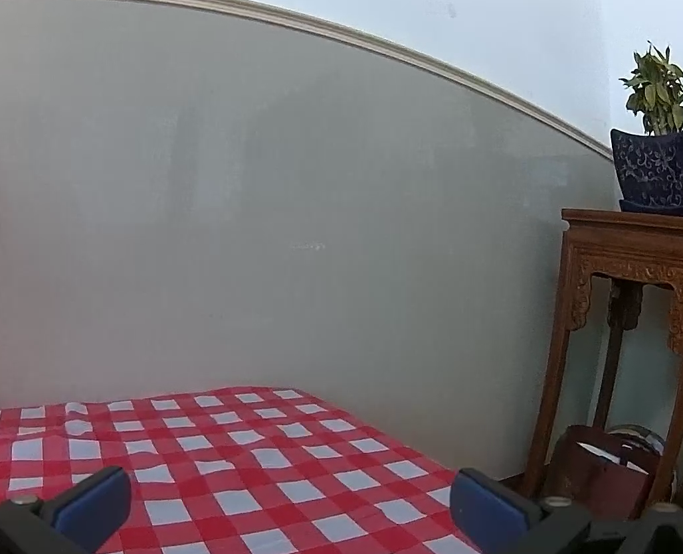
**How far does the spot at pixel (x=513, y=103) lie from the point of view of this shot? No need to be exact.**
Estimated at 92 cm.

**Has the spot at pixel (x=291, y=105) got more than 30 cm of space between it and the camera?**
Yes.

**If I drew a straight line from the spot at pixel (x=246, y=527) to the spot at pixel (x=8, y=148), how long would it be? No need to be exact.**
Roughly 50 cm in a straight line.

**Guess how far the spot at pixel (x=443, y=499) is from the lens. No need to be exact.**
About 37 cm from the camera.

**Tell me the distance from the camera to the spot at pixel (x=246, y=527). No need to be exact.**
Depth: 31 cm.

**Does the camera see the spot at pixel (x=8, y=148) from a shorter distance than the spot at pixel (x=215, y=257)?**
Yes.

